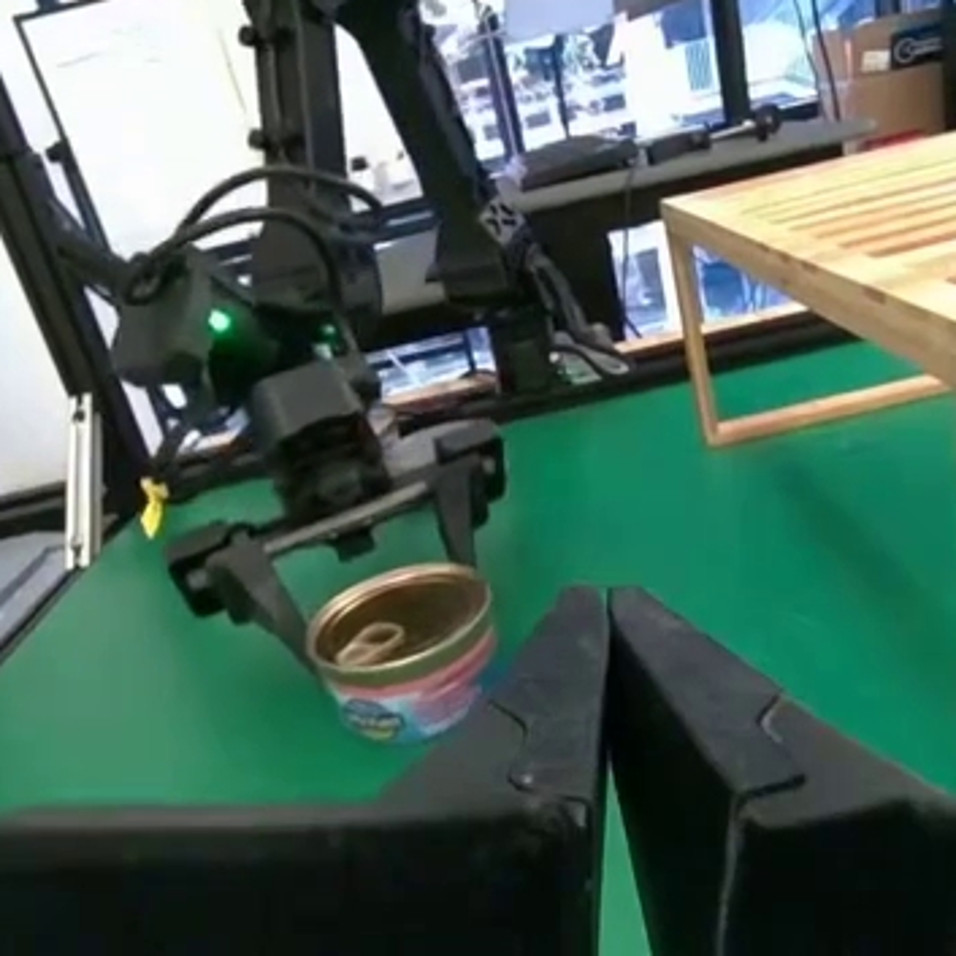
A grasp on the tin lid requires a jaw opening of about 8.5 cm.
